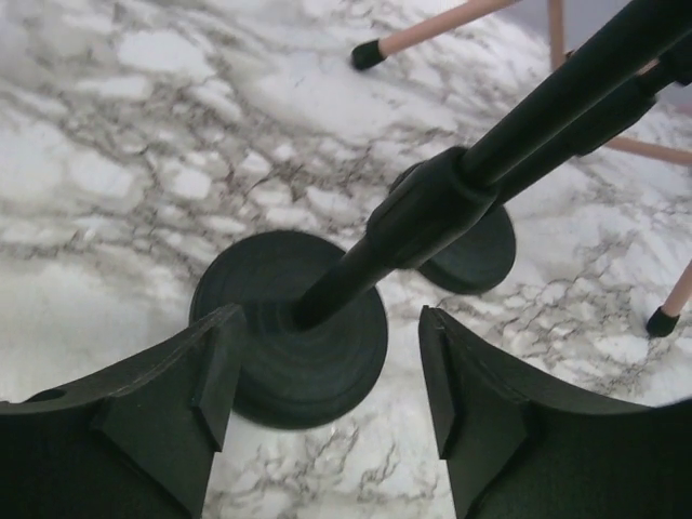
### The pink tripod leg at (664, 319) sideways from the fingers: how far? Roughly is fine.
Right by 29 cm.

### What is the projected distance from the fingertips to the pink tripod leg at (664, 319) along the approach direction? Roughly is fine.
12 cm.

